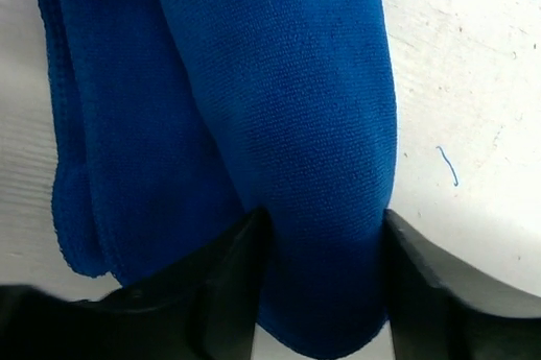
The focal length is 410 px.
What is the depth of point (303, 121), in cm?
12.2
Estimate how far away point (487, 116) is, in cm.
21.0
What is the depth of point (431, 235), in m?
0.211
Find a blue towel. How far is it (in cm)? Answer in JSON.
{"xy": [220, 72], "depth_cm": 12.6}
